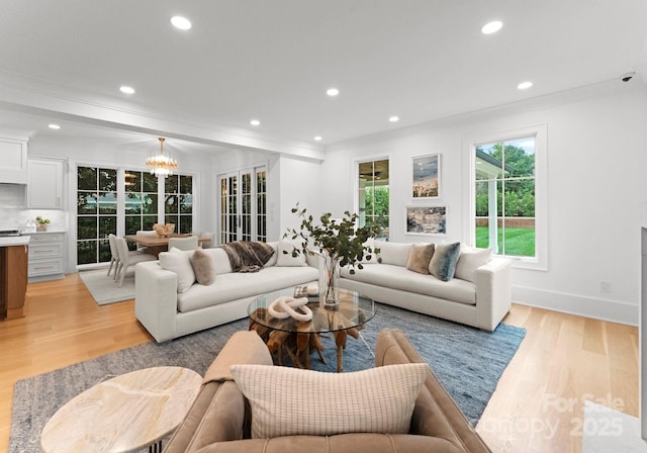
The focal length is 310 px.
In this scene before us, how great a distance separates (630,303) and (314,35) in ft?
13.6

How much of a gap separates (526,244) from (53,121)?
7.20m

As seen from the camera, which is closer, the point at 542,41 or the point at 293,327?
the point at 293,327

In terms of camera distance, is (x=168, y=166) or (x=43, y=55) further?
(x=168, y=166)

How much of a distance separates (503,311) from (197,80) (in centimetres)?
415

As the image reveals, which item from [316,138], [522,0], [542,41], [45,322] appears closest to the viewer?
[522,0]

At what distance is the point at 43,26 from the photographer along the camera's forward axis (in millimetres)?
2342

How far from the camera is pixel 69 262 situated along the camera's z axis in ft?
19.5

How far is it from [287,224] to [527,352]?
14.0 feet

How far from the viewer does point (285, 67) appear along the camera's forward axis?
2.99 metres

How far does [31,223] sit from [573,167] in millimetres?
8328

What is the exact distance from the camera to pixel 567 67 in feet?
9.82

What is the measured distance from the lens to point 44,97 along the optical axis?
3230 mm

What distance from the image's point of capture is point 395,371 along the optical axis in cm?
79

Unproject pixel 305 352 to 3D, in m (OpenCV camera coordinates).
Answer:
(-0.12, 0.88, 2.16)

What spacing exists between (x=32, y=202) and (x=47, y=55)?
402 cm

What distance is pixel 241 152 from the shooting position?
22.6 ft

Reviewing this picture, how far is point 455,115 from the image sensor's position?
4.43m

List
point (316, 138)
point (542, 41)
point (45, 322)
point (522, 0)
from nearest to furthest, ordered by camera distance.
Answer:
point (522, 0), point (542, 41), point (45, 322), point (316, 138)

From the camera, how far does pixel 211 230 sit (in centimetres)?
778

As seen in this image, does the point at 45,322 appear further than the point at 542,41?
Yes

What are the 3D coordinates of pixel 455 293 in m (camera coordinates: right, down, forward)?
(1.39, 0.71, 3.26)

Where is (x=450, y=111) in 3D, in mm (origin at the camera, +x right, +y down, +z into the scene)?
(1754, -1586, 4266)
